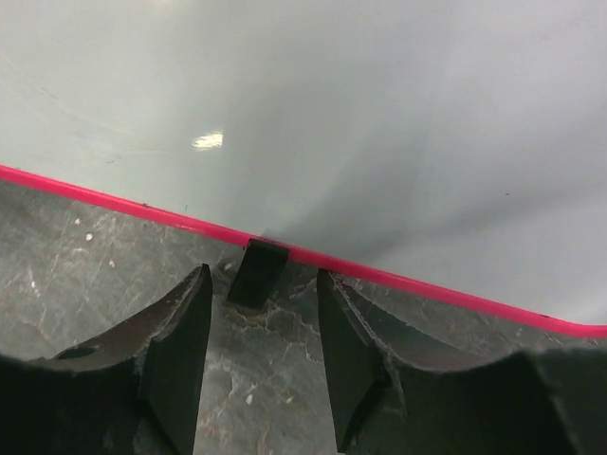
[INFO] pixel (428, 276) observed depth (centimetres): 14.3
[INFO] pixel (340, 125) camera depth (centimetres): 13.7
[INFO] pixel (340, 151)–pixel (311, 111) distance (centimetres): 1.6
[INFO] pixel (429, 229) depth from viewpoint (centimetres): 14.0
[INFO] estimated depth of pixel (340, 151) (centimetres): 13.7
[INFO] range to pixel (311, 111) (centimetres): 13.7
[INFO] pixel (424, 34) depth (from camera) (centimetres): 13.7
